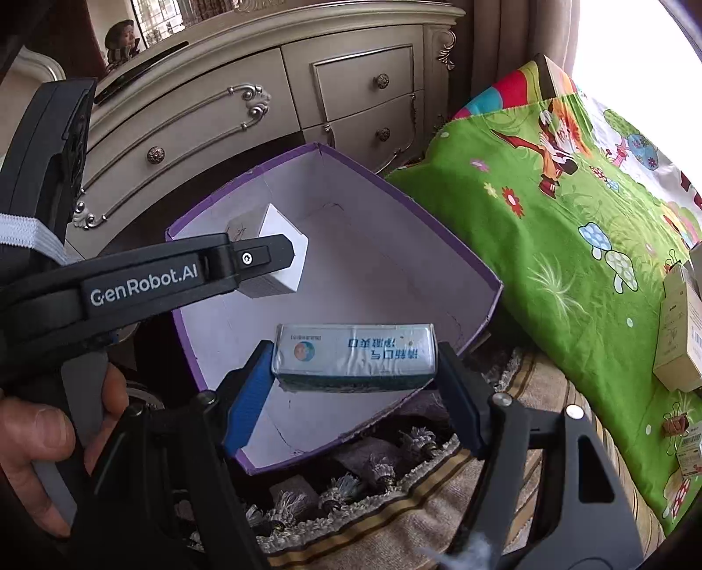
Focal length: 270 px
the depth at the surface at (286, 254)?
=> 13.8 centimetres
Estimate how far from the lens the purple box near (395, 263) is.
=> 34.7 centimetres
Is it the long blue-and-white packet near (356, 358) or the cream dresser near (263, 101) that's farther from the camera?
=> The cream dresser
Please tell me whether the green cartoon-print cloth near (570, 263) or the tasselled rug near (395, 496) is farther from the camera.
=> The green cartoon-print cloth
Which of these is closer to the viewer: the surface at (395, 226) or the surface at (352, 145)?
=> The surface at (395, 226)
Of the two, the surface at (248, 172) and the surface at (430, 106), which is closest to the camera?
=> The surface at (248, 172)
Need the farther of the surface at (398, 100) and the surface at (232, 108) from the camera.
=> The surface at (398, 100)
Straight-line distance, the long blue-and-white packet near (356, 358) to the purple box near (395, 263)?
=> 25.1 centimetres
